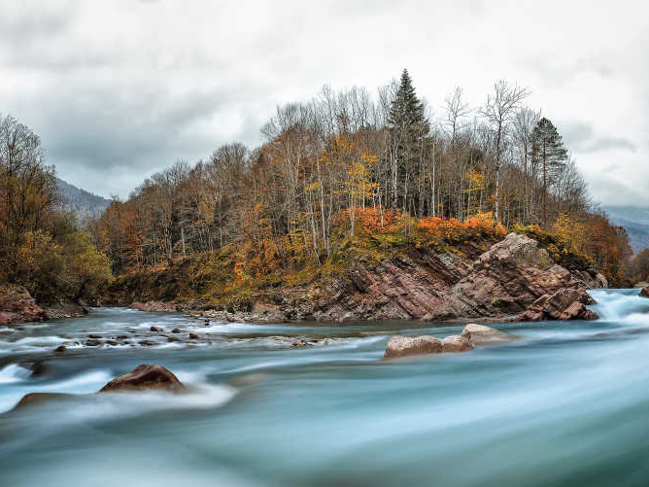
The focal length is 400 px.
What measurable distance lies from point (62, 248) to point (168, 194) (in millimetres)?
34380

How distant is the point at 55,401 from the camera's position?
21.9ft

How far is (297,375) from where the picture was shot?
9.82 meters

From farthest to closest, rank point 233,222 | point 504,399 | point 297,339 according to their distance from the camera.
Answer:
point 233,222
point 297,339
point 504,399

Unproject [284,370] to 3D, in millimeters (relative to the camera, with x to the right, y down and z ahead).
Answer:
(-1047, 3327, 10540)

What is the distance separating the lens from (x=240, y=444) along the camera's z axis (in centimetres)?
532

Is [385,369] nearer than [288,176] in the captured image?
Yes

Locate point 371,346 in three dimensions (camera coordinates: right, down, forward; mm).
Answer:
(1757, 3815, 14835)

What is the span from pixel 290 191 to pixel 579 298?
22.9 meters

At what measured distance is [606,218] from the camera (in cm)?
7395

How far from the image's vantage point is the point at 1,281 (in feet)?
78.7

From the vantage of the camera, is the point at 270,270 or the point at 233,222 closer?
the point at 270,270

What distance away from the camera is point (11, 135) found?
32.1m

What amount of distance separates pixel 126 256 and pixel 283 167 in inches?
1818

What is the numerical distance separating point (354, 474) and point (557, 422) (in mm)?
3034

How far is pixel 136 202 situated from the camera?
70.6m

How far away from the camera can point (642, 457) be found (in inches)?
153

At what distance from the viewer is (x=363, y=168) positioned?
115ft

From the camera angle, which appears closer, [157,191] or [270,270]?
[270,270]

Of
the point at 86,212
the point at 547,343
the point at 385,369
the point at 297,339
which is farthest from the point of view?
the point at 86,212

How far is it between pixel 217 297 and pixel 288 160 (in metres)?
13.9

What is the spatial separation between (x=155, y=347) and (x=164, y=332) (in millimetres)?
4989

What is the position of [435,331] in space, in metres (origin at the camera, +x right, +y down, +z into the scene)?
(5.42, 4.30, 19.37)
